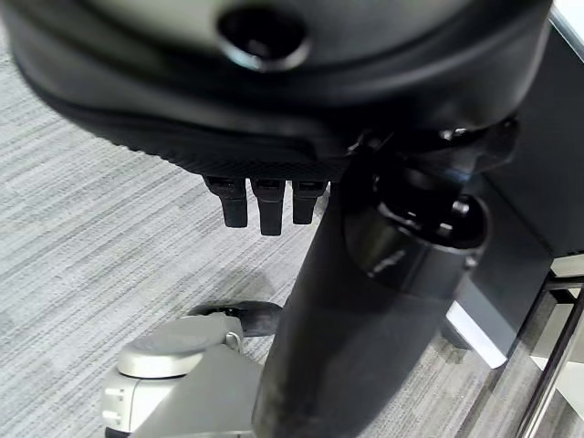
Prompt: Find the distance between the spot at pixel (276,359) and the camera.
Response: 10.5 cm

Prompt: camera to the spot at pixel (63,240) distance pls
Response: 54.0 cm

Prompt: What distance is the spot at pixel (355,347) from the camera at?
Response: 8.2 cm

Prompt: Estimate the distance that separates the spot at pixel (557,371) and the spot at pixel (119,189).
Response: 96.4 cm

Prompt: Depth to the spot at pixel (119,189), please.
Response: 58.5 cm

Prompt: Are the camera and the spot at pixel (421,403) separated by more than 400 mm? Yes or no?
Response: Yes

